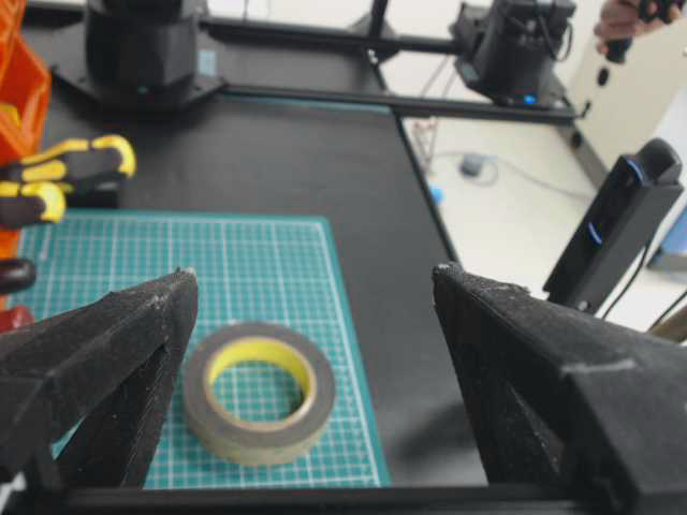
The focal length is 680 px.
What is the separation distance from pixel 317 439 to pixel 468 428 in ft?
0.443

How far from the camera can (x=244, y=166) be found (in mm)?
741

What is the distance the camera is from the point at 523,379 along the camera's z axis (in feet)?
0.346

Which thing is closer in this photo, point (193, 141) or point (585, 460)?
point (585, 460)

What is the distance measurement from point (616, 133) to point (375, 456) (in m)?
2.020

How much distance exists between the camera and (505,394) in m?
0.133

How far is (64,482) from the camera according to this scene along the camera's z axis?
0.399 ft

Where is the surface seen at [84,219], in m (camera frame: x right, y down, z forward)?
(-0.231, -0.032, 0.640)

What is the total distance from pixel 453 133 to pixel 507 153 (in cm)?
19.8

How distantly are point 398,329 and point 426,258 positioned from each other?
0.351 ft

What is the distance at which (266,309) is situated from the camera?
1.988 ft

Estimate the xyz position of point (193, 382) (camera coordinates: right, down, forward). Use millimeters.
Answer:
(-103, 97, 514)

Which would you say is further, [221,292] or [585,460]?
[221,292]

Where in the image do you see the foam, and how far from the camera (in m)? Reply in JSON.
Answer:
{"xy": [258, 406], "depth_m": 0.536}

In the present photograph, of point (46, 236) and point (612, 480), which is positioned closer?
point (612, 480)

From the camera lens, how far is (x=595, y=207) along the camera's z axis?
18.65 inches

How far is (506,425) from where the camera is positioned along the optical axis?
12.9 cm

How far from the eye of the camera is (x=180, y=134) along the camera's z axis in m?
0.759
